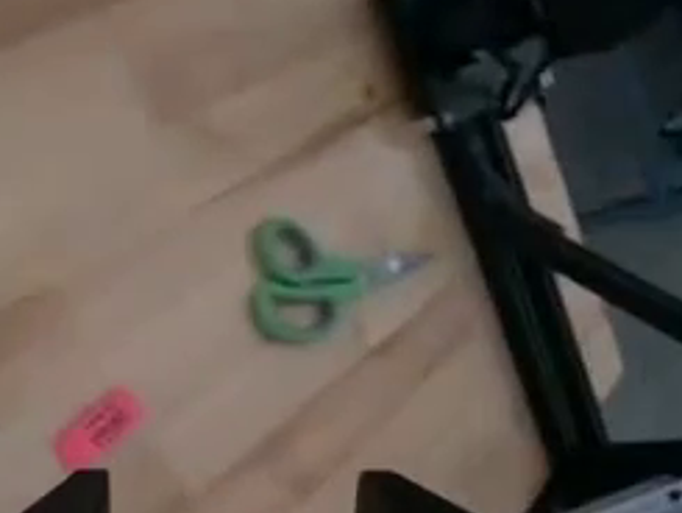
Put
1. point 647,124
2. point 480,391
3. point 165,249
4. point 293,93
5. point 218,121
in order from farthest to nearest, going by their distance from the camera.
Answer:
point 647,124
point 480,391
point 293,93
point 218,121
point 165,249

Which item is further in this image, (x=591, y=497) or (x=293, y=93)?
(x=591, y=497)

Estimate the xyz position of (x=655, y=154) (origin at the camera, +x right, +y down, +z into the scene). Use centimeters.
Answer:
(107.1, -34.2, 348.2)

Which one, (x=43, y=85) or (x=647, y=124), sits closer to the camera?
(x=43, y=85)

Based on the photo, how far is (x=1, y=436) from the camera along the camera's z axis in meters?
0.38

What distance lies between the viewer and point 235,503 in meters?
0.49

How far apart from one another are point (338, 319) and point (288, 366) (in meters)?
0.06

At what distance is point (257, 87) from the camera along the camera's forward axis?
571mm

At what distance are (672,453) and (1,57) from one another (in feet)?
1.89

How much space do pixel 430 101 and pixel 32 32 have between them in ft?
1.11

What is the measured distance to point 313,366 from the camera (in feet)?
1.85

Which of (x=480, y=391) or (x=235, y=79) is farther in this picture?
(x=480, y=391)

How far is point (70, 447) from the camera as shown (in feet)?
1.34

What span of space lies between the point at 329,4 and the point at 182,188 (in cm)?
21.4

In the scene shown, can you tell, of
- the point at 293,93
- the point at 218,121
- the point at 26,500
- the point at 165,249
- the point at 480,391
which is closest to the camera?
the point at 26,500

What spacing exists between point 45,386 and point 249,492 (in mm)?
147

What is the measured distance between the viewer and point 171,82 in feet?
1.68

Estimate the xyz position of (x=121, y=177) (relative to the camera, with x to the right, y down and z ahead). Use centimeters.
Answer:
(-11.5, -4.2, 46.8)

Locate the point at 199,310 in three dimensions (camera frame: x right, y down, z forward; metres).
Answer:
(-0.079, 0.030, 0.495)

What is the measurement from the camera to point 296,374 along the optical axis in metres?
0.55

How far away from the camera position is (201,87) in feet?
1.74

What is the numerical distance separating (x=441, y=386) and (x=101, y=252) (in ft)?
1.03

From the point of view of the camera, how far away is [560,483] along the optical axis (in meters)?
0.78
